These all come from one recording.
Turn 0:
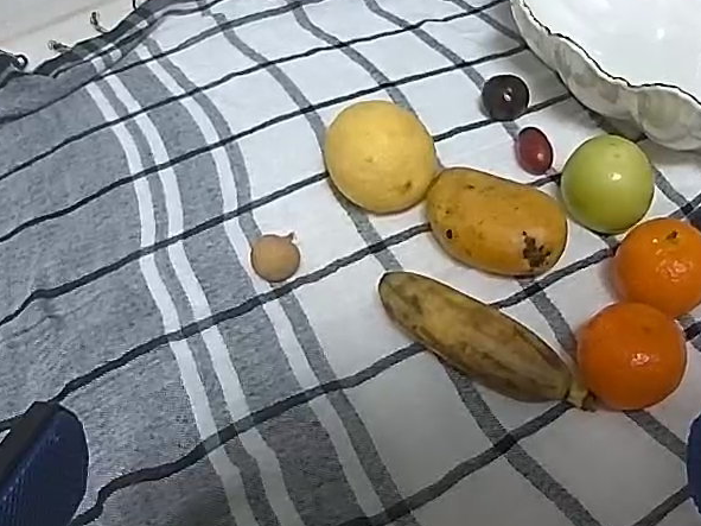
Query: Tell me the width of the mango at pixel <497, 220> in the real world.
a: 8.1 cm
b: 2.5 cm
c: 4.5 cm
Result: c
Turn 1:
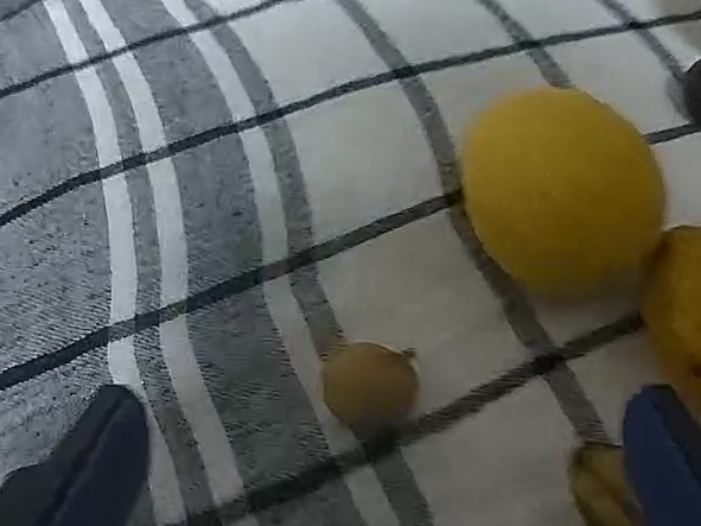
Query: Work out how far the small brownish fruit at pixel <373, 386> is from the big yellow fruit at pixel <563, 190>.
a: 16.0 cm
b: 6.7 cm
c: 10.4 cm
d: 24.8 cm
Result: b
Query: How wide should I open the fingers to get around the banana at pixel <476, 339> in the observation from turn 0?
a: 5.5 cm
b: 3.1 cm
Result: b
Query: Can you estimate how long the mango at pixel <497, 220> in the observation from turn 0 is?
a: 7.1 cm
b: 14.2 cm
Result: a
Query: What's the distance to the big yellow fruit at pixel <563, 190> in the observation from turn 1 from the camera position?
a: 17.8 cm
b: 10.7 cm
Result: a
